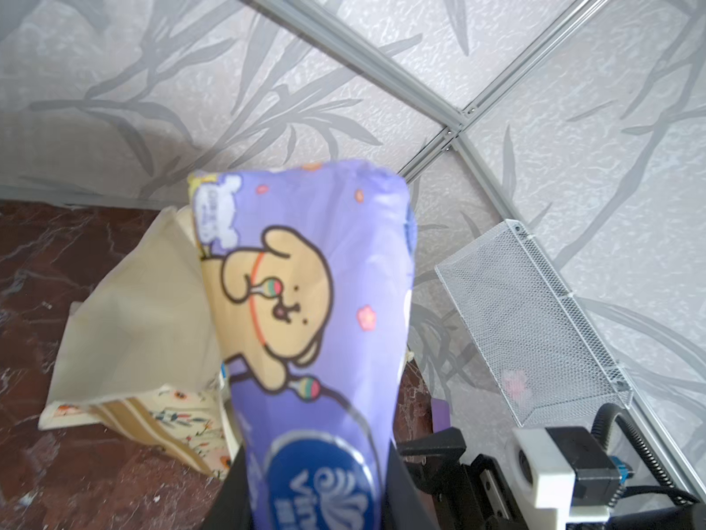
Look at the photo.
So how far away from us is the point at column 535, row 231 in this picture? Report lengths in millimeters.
Approx. 681mm.
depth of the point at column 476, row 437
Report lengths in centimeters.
Approx. 78.0cm.
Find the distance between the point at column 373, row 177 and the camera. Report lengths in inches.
Approx. 2.6in.
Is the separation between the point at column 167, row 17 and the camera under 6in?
No.
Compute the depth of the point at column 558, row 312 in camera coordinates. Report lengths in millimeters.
Approx. 637mm.
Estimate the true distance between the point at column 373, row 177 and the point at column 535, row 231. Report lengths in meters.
Approx. 0.728m.
